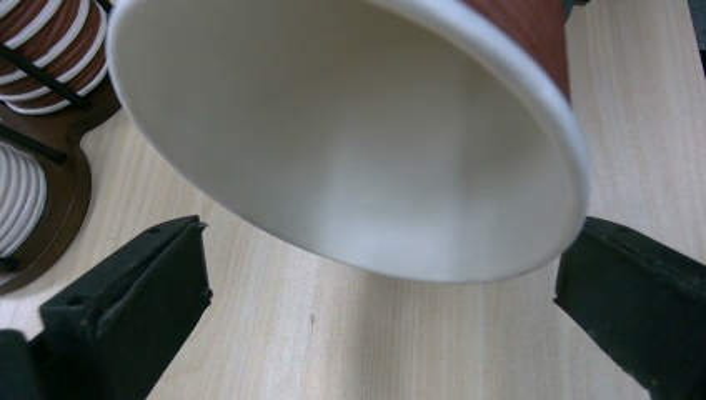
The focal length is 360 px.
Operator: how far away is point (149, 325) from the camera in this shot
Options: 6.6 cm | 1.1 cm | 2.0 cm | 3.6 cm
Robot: 6.6 cm
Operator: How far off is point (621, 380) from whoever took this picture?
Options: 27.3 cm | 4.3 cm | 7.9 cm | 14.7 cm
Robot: 14.7 cm
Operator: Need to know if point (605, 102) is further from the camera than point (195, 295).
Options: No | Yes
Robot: Yes
